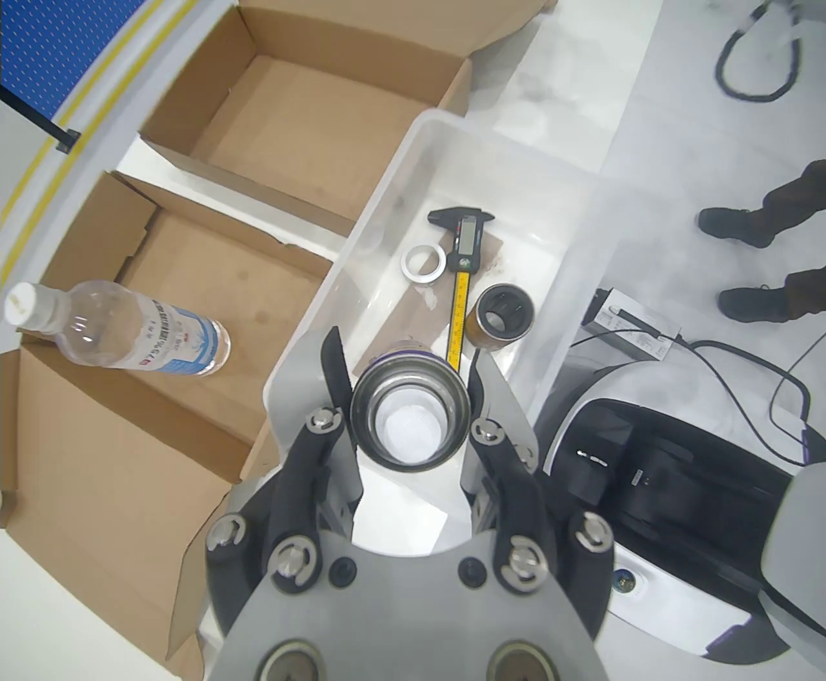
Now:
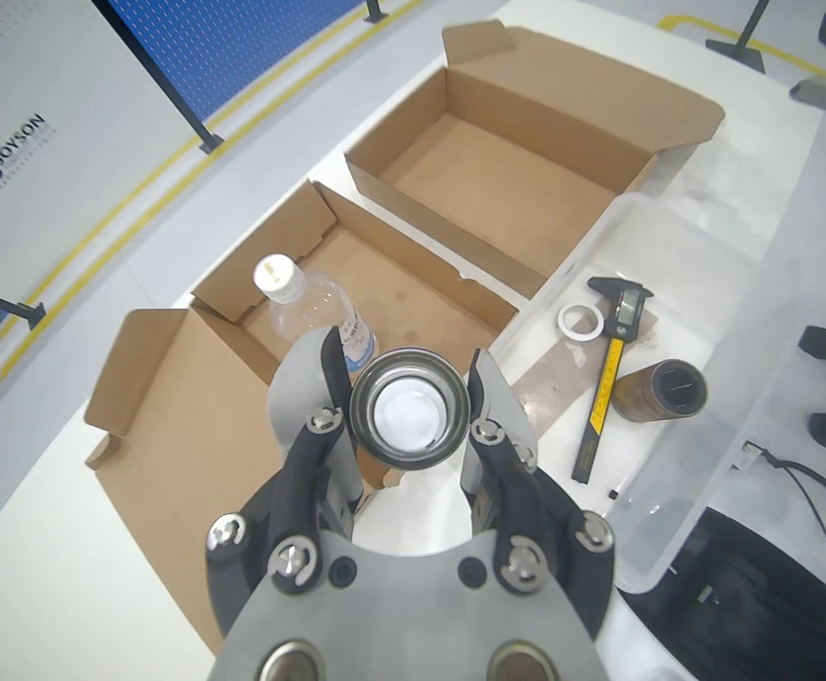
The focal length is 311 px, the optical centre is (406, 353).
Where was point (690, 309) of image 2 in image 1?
[534, 224]
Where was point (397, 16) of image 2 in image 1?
out of view
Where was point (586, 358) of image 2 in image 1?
[437, 299]
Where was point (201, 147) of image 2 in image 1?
[58, 147]
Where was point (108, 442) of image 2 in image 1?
[2, 499]
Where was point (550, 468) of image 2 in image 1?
[418, 415]
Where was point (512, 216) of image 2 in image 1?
[344, 161]
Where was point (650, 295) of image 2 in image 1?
[490, 218]
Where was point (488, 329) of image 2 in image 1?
hidden
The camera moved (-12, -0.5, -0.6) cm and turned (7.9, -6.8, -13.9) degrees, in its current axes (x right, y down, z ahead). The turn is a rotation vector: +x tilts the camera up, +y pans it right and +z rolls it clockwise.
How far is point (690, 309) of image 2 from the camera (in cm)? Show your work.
Match in image 1: (534, 224)
Lens distortion: too large to triangulate
Depth by eye ≈ 34.1 cm
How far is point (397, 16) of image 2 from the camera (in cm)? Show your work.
Match in image 1: out of view, so can't triangulate
Depth by eye ≈ 197.5 cm
